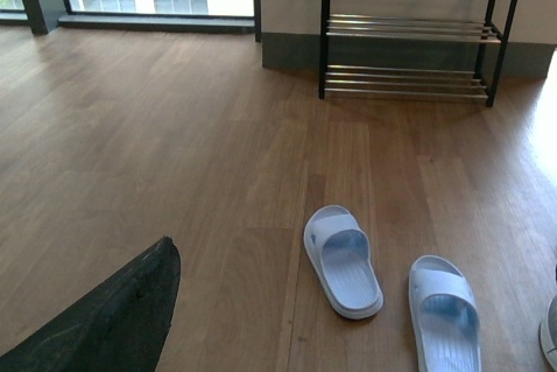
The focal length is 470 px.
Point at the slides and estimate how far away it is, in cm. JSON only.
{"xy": [343, 262], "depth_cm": 76.1}
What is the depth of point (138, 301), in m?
0.082
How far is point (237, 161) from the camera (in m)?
1.037
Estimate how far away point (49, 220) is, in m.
0.863
